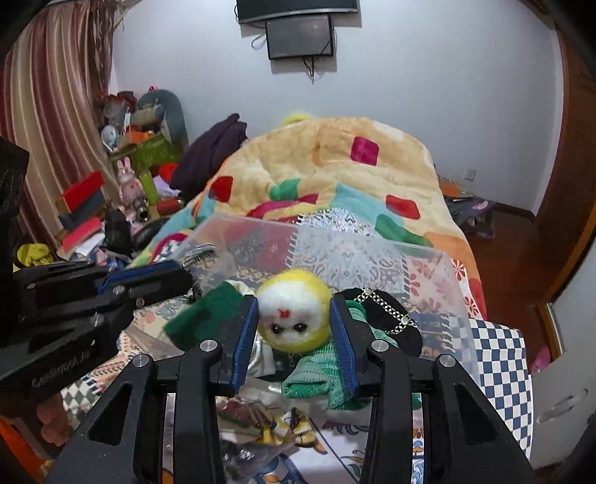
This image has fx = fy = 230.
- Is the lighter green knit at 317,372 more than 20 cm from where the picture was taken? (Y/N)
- N.
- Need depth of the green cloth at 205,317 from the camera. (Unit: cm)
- 14.1 cm.
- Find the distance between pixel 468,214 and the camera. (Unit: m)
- 1.027 m.
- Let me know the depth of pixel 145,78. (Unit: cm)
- 121.8 cm.
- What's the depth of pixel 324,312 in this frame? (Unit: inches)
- 4.5 in.
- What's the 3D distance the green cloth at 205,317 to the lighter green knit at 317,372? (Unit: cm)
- 8.3 cm.
